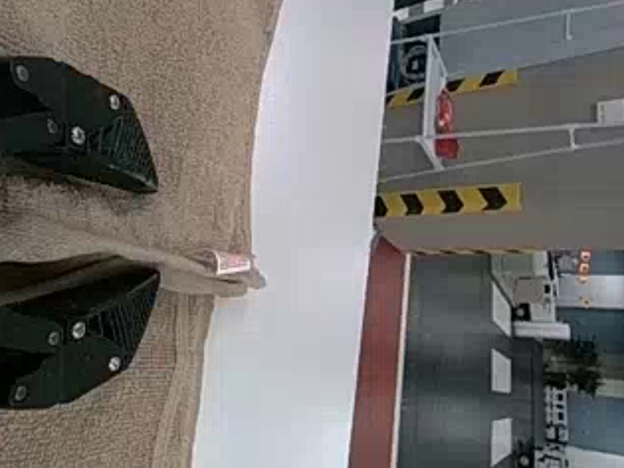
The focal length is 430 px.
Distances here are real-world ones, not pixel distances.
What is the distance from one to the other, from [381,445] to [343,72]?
2.65 metres

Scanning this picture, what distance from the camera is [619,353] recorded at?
1075.2 centimetres

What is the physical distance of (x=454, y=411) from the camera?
4.09 m

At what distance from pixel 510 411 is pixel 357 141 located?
7.69 metres

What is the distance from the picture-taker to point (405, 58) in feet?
8.00

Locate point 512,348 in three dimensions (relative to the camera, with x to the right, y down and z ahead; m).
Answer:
(3.469, 1.979, 7.505)

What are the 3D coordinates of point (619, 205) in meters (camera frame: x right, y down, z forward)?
(1.291, -0.121, 1.814)

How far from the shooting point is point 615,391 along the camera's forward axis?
1090.0 centimetres

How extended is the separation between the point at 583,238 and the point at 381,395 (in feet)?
4.68

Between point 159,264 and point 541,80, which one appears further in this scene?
point 541,80

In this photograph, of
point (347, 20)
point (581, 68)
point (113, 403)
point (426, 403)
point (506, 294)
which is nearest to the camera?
point (113, 403)

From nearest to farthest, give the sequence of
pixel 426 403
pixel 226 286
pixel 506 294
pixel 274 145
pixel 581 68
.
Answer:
pixel 226 286
pixel 274 145
pixel 581 68
pixel 426 403
pixel 506 294

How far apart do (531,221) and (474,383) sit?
3376 mm

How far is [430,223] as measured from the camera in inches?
89.52

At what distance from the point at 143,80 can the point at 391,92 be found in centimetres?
239.2

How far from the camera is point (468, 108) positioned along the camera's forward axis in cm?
215.6

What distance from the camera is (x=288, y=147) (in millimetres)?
317

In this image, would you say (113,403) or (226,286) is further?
(226,286)

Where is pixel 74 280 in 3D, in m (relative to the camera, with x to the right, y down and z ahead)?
(-0.090, 0.018, 0.161)

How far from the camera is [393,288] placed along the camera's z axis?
2.82 meters

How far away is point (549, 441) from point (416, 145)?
1174.5 cm

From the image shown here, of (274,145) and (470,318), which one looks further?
(470,318)

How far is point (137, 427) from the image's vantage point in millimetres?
190
